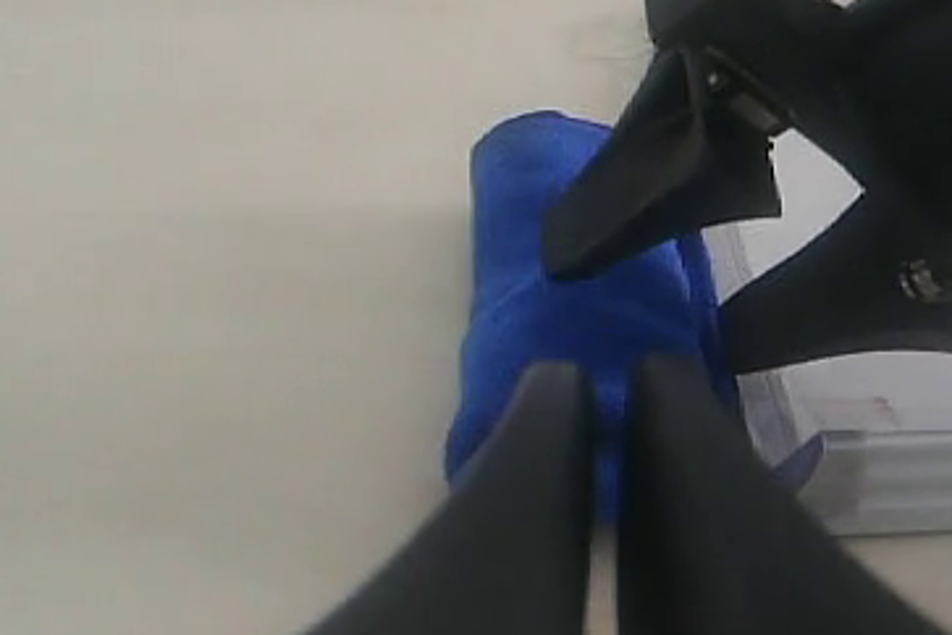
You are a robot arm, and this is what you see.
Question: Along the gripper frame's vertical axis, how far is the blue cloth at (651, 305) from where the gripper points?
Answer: Down by 8.4 cm

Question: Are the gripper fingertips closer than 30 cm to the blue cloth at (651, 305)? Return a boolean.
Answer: True

